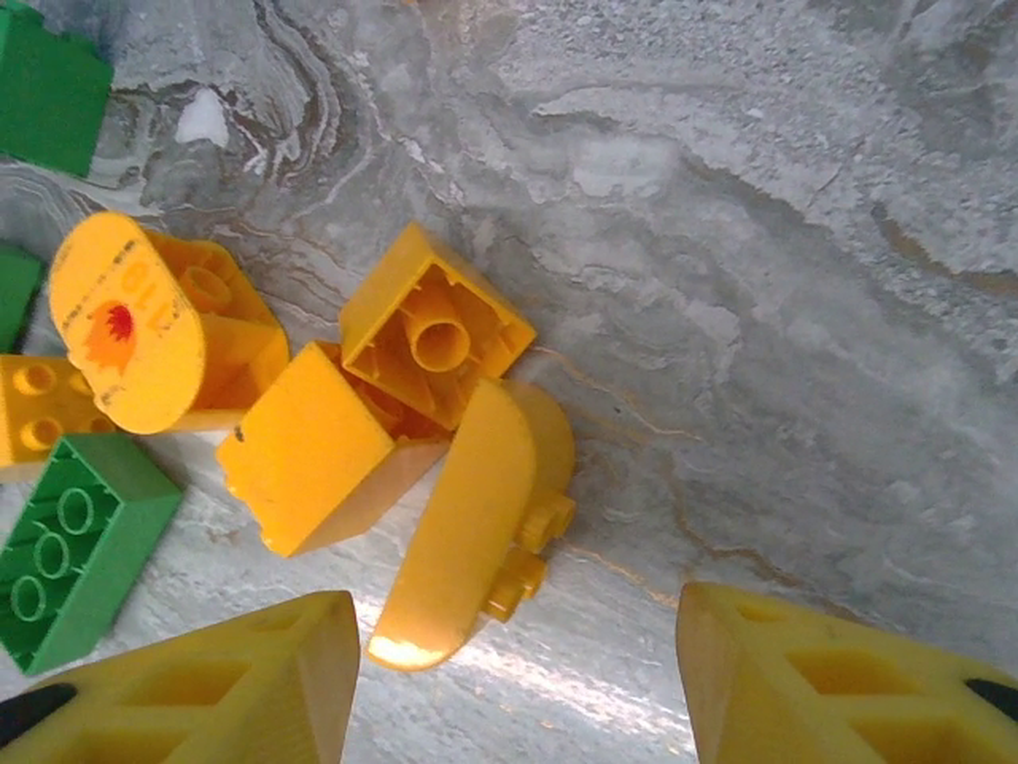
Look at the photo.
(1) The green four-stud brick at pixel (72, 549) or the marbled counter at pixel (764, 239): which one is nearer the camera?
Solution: I'd say the marbled counter.
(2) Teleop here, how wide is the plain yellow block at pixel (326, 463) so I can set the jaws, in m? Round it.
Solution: 0.04m
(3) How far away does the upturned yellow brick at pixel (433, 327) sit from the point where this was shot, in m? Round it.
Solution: It's roughly 0.14m from the lens.
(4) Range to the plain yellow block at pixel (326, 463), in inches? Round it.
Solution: Estimated at 5in.
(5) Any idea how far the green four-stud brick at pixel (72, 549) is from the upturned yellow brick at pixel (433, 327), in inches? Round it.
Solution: Around 5in.
